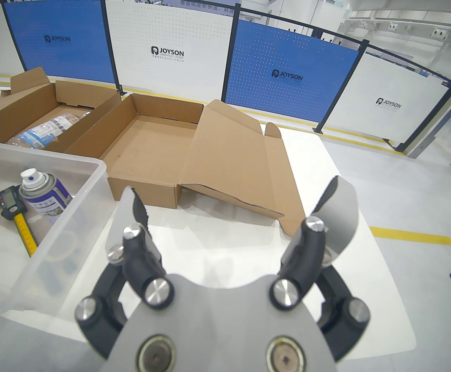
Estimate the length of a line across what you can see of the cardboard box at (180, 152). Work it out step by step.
Physical span ≈ 48.2 cm
Endpoints: (85, 133), (292, 175)
Apparent span = √((292 − 85)² + (175 − 133)²) = 211 px
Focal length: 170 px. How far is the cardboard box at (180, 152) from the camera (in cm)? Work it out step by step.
Distance from the camera = focal length × physical span / apparent span = 170 × 48.2 / 211 = 38.8 cm
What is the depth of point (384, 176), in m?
1.945
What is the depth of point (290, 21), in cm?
182.5
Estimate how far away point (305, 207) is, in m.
0.374
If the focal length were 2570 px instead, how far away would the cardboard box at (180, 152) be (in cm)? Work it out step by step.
Distance from the camera = focal length × physical span / apparent span = 2570 × 48.2 / 211 = 587.1 cm
